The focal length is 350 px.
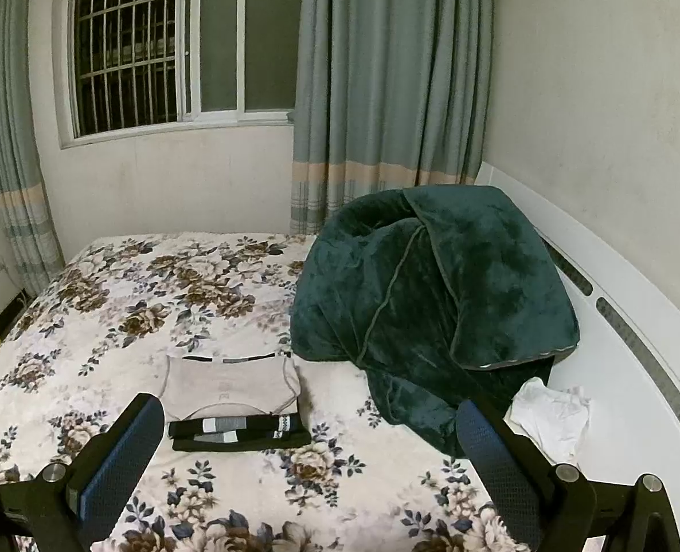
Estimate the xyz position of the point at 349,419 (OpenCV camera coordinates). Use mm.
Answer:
(26, 331, 773)

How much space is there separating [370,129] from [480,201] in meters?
0.63

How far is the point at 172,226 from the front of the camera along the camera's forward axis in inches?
65.58

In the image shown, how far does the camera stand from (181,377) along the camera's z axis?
0.68m

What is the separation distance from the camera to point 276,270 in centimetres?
125.0

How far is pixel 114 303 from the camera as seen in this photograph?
1.03m

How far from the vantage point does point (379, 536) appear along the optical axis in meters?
0.54

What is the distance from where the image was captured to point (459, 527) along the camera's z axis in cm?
55.1

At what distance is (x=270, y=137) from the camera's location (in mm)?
1485

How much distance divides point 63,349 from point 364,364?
2.949 ft

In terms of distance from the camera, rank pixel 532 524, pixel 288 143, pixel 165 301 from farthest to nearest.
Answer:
pixel 288 143
pixel 165 301
pixel 532 524

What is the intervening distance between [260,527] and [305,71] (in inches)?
58.23

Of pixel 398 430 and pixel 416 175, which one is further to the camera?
pixel 416 175

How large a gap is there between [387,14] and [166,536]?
1768mm

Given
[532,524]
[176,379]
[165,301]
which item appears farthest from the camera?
[165,301]

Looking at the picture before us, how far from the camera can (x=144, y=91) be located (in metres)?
1.44

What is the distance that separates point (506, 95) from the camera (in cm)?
117.4

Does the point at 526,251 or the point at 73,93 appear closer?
the point at 526,251

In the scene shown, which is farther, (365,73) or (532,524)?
(365,73)

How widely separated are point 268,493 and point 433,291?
0.63 meters

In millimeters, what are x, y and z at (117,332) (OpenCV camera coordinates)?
(-677, 168, 918)

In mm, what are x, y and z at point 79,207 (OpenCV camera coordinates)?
(-1427, -407, 1554)

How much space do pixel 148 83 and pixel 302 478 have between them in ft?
6.03
